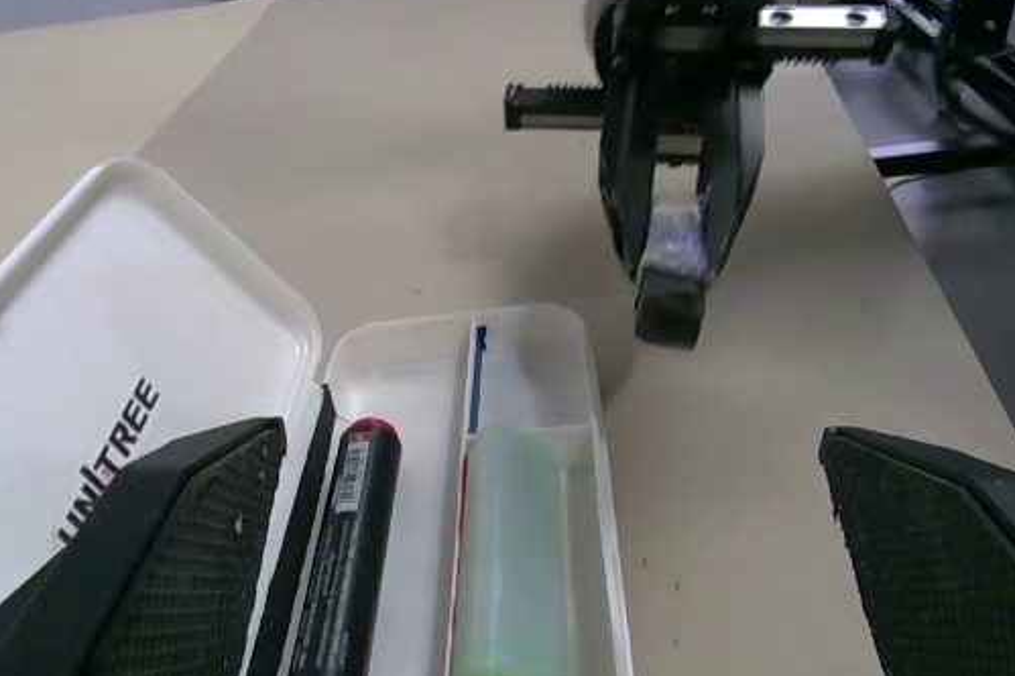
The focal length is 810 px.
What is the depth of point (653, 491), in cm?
22.9
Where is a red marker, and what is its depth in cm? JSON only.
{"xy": [324, 668], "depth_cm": 18.4}
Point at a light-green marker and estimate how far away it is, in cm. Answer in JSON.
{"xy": [515, 660], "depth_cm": 17.7}
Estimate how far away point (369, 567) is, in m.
0.208
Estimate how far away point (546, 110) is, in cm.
26.3
